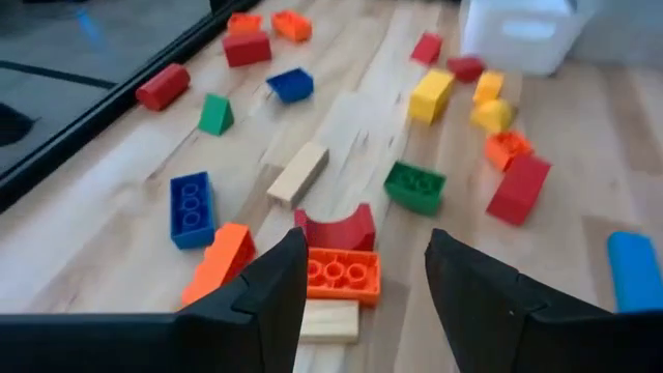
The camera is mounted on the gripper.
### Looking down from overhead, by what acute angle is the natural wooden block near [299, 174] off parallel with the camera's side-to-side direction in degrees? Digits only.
63

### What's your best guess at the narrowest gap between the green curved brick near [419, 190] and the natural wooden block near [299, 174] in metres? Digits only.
0.061

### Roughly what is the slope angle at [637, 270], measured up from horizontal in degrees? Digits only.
5

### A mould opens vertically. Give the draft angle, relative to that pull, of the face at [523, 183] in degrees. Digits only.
89

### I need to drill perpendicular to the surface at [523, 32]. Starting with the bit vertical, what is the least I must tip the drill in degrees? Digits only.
90

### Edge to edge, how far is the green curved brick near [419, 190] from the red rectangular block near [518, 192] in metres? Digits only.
0.040

